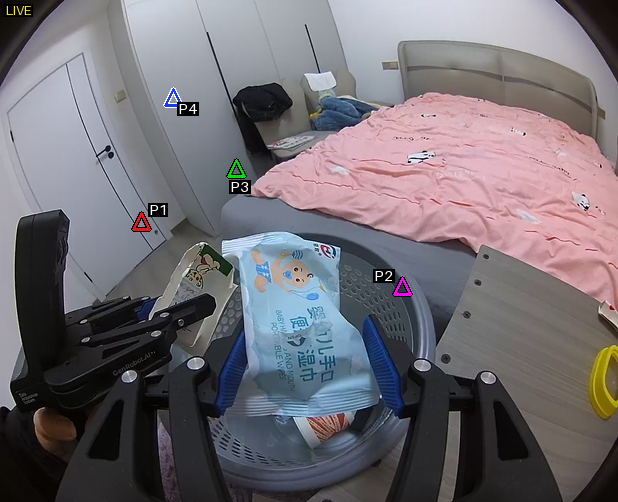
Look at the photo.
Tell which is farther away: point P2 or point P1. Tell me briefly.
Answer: Point P1, I'd say.
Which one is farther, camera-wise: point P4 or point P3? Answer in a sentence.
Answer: Point P3 lies farther out.
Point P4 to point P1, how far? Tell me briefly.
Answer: 42 inches
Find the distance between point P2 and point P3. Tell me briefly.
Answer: 64 inches or so.
